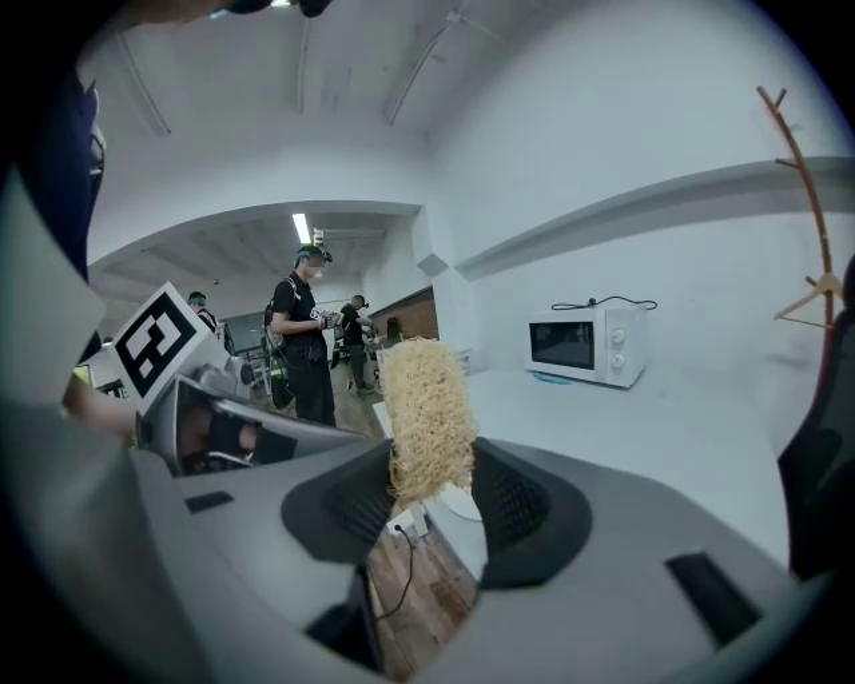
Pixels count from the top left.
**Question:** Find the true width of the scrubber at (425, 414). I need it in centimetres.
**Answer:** 4.5 cm

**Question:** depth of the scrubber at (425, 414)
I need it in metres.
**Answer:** 0.102 m

